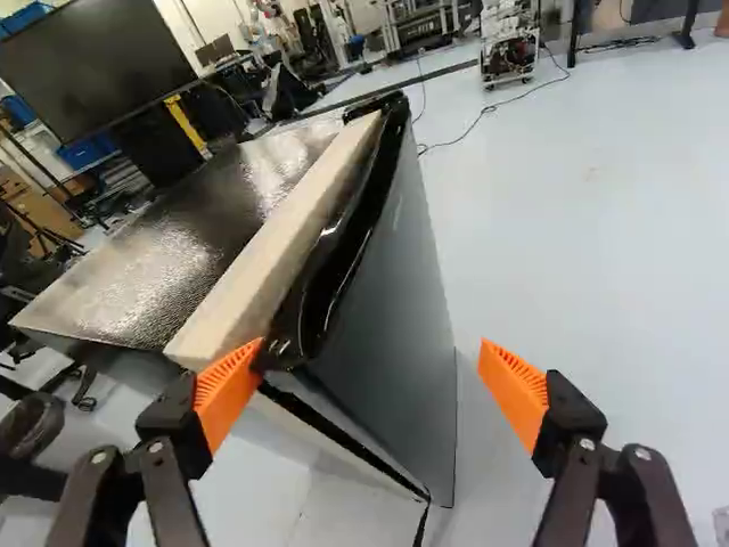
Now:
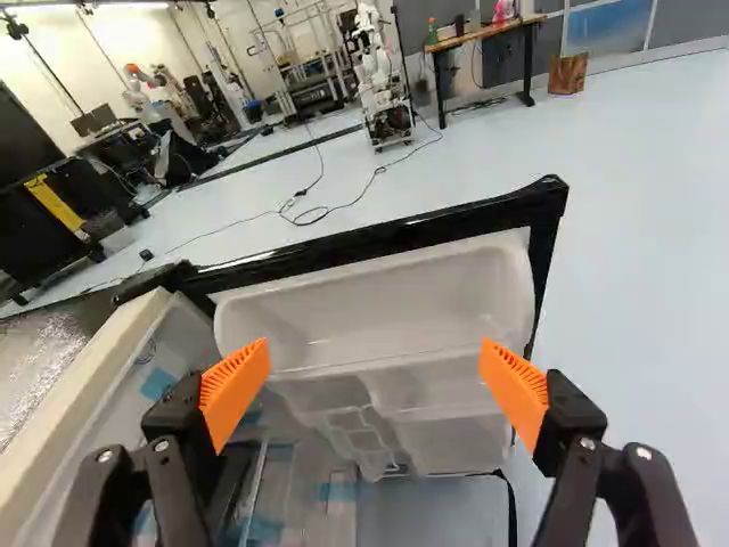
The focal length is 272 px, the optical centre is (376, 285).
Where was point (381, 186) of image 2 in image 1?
[486, 127]
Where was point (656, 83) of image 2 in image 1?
out of view
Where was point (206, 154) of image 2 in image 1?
[308, 90]
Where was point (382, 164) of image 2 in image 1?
[491, 103]
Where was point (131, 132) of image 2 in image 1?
[244, 65]
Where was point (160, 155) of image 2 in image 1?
[269, 87]
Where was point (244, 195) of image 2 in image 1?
hidden
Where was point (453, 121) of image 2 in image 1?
[585, 60]
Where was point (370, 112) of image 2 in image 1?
[489, 43]
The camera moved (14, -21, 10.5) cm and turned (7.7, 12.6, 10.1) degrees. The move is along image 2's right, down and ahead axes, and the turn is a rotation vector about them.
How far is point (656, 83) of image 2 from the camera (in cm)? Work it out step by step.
Match in image 1: out of view, so can't triangulate
Depth ≈ 230.4 cm
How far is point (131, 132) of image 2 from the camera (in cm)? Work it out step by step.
Match in image 1: (244, 65)
Lens distortion: small
With the camera's turn undone = (244, 65) rotated by (-7.7, -12.6, -10.1) degrees = (140, 124)
Parallax in x = 140 - 131 = 9 px, too small to triangulate
Depth ≈ 462.5 cm
